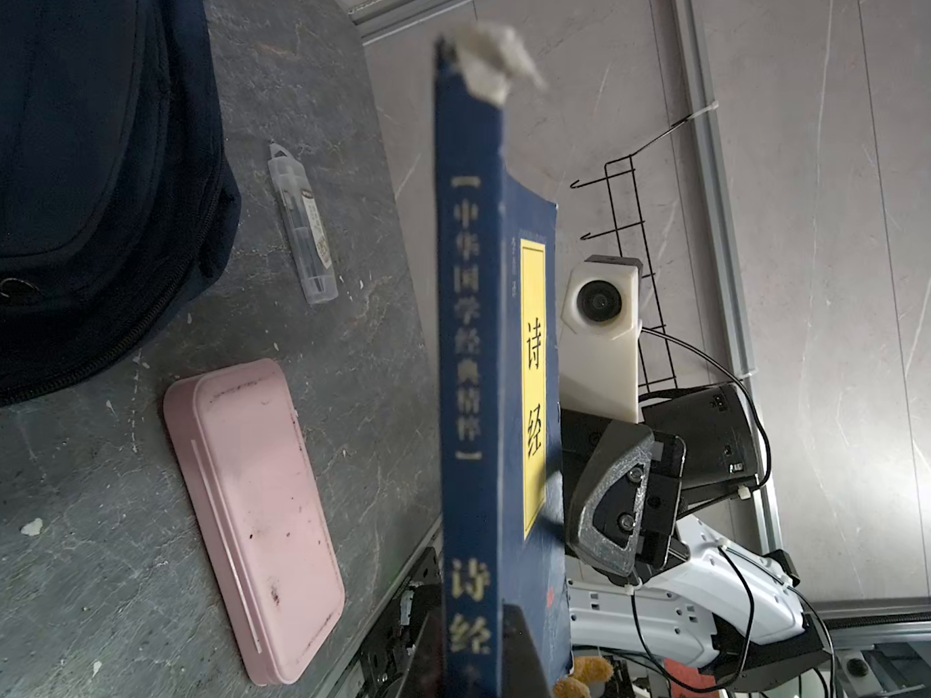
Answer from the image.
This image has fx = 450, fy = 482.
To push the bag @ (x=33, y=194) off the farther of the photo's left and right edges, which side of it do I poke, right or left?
Left.
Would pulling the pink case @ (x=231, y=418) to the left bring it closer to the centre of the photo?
No.
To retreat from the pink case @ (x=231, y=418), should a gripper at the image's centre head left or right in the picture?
Right.
